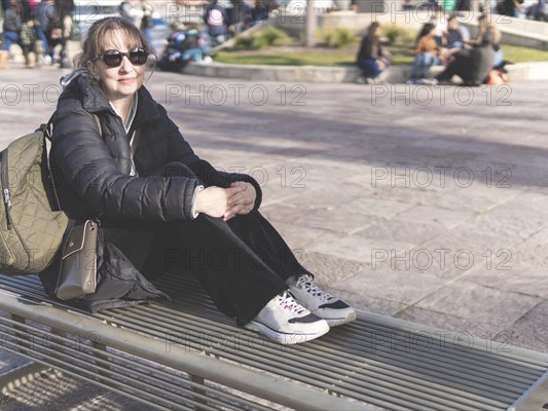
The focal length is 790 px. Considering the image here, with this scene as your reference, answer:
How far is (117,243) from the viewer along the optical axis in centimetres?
319

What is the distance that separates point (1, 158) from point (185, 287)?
0.91 m

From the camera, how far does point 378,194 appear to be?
7.04 metres

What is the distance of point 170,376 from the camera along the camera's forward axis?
9.19ft

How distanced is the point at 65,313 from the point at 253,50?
59.0 feet

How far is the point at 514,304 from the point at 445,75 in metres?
11.8

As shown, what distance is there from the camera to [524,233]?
591 centimetres

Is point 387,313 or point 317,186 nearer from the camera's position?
point 387,313

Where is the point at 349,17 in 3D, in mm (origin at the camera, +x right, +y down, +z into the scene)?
(1980, -4950, 20958)

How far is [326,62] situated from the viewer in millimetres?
17934

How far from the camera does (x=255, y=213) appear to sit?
3259 millimetres

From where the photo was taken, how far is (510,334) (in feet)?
13.5

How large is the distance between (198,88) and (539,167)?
8.77 metres

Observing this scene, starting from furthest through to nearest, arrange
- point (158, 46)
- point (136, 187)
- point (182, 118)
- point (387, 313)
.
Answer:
point (158, 46), point (182, 118), point (387, 313), point (136, 187)

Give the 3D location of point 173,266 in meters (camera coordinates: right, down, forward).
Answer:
(-0.44, 0.27, 3.47)

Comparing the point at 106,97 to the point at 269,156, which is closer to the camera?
the point at 106,97

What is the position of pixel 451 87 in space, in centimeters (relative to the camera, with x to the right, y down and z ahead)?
(344, -228, 1538)

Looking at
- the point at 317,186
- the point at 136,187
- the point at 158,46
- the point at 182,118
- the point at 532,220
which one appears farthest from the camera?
the point at 158,46

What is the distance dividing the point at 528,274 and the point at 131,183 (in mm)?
3049

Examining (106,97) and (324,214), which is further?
(324,214)

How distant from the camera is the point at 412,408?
2340mm

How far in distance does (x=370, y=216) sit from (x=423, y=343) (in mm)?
3647

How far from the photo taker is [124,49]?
3307mm
